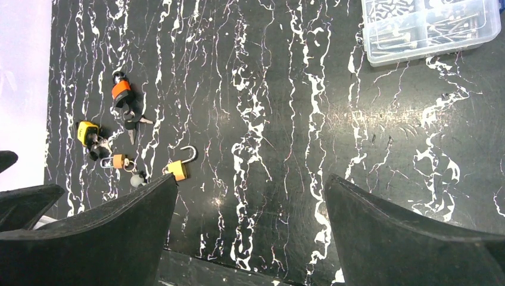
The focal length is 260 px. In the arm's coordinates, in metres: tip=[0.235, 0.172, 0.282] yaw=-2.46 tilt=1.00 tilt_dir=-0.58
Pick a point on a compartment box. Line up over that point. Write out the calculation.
Compartment box: pixel (429, 27)
Where the gripper would land: (321, 166)
Gap right in the picture: about 0.143 m
Gap up in the picture: about 0.174 m
Picture right, in the arm's axes = (cos(yaw), sin(yaw)) = (cos(-2.46), sin(-2.46)) = (-0.777, -0.630)
Picture up, in the arm's axes = (-sin(yaw), cos(yaw)) = (0.630, -0.777)
Move = gap right * picture right + gap up * picture up = 0.143 * (-0.777, -0.630) + 0.174 * (0.630, -0.777) = (-0.001, -0.225) m
Goal = tip + move = (0.235, 0.172) + (-0.001, -0.225) = (0.234, -0.053) m
Distance to move = sqrt((-0.001)^2 + (-0.225)^2) = 0.225 m
Lined up to begin with (within 0.02 m)? 0.225 >= 0.02, so no
